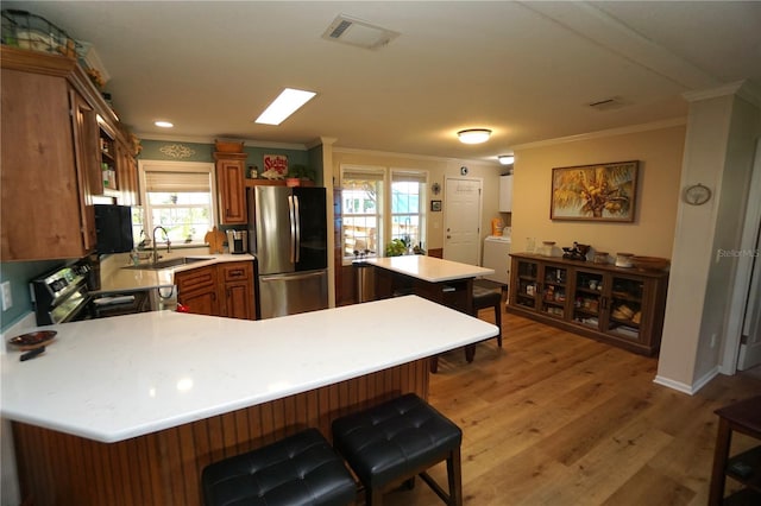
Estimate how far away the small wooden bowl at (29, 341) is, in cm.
140.1
